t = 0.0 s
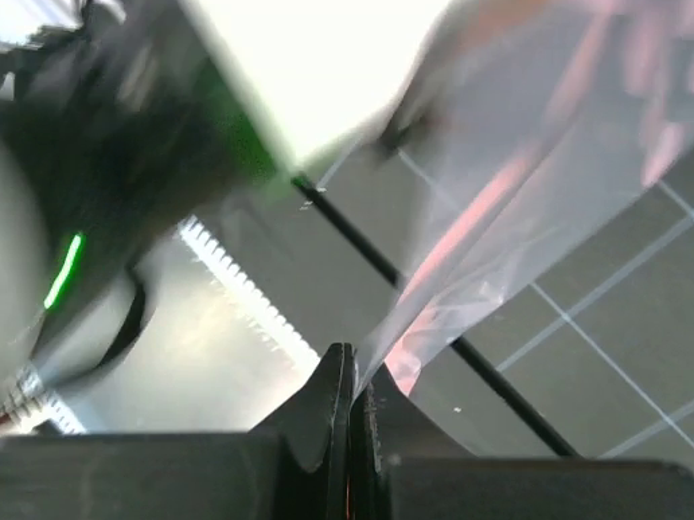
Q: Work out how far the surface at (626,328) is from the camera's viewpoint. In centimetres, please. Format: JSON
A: {"estimate_cm": 37.0}
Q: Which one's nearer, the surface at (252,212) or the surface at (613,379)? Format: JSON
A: {"estimate": "surface at (613,379)"}
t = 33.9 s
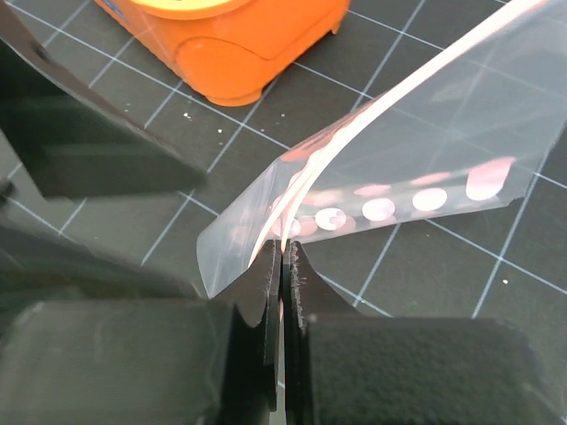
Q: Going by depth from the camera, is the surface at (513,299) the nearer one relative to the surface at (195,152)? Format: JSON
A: {"estimate": true}
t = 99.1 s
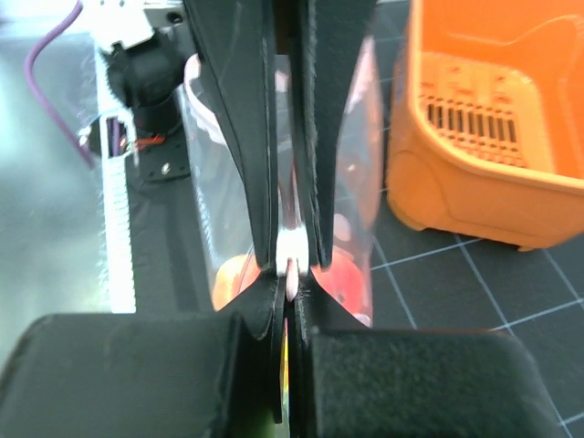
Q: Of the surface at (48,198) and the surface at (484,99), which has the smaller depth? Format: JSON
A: {"estimate": "surface at (48,198)"}
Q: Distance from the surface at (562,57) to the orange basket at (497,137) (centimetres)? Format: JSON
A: {"estimate_cm": 15.3}
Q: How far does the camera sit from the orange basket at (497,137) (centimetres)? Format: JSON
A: {"estimate_cm": 53.6}
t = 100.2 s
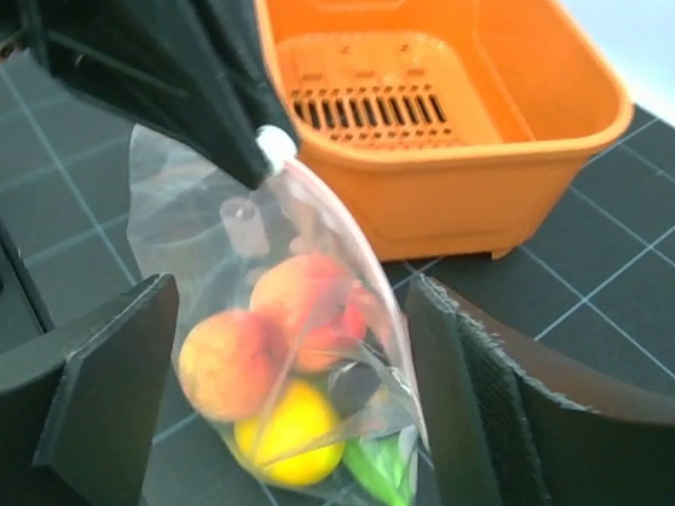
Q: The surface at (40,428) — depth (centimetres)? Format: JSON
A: {"estimate_cm": 7.1}
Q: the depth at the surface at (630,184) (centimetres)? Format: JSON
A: {"estimate_cm": 61.7}
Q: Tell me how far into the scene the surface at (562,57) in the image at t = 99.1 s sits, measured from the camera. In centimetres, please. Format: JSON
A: {"estimate_cm": 53.3}
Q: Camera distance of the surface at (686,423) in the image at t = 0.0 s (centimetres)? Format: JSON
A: {"estimate_cm": 36.7}
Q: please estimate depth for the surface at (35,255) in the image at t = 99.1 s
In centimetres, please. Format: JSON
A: {"estimate_cm": 41.4}
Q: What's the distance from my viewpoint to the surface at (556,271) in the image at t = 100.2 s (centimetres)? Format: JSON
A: {"estimate_cm": 53.7}
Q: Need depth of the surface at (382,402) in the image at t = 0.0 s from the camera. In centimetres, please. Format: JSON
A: {"estimate_cm": 9.2}
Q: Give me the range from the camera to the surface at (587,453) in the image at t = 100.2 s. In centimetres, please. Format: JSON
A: {"estimate_cm": 6.0}
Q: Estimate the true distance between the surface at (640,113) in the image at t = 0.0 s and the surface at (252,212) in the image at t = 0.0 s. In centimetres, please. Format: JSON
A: {"estimate_cm": 31.7}
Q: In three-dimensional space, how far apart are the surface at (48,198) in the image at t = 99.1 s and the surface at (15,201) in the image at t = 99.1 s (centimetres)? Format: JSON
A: {"estimate_cm": 3.8}
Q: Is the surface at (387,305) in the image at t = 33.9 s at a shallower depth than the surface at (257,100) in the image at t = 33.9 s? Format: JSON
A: {"estimate": true}
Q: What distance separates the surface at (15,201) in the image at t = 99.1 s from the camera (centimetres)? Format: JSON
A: {"estimate_cm": 44.5}
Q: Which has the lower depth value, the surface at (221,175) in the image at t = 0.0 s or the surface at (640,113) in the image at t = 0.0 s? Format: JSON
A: {"estimate": "surface at (221,175) in the image at t = 0.0 s"}
